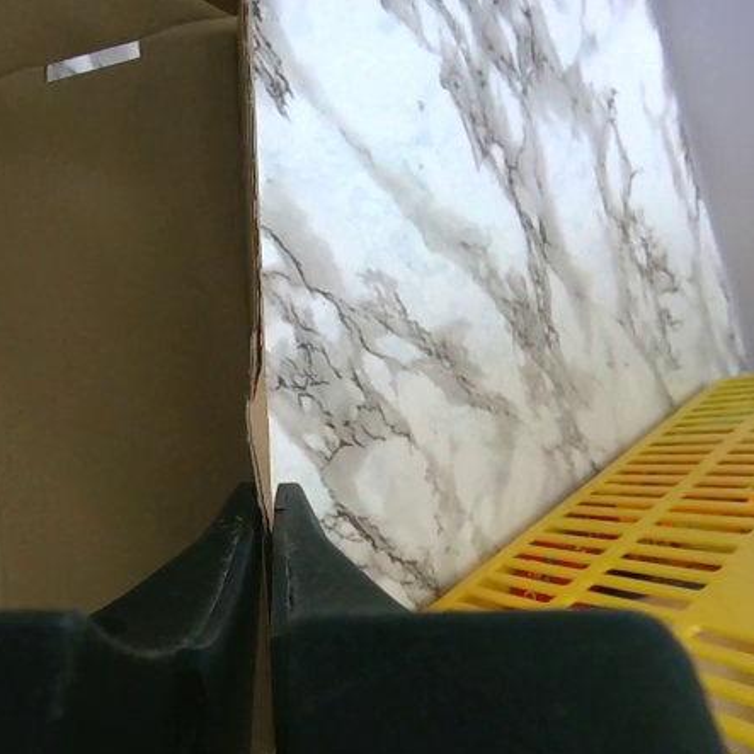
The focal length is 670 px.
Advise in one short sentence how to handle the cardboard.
Grip the cardboard gently by its edge so that it doesn't get crushed or bent.
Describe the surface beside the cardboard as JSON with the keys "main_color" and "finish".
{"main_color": "white", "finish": "marble-look"}
How far must the jaws travel forward to reach the level of the upright paper box at x=2, y=305? Give it in mm. Digits only.
62
does the gripper need to shift right to line up with the upright paper box at x=2, y=305
Reply YES or NO.
NO
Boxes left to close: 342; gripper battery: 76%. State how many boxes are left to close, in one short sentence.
There are 342 boxes left to close.
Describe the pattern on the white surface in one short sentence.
It has a marble-like pattern with grey and dark branching veins.
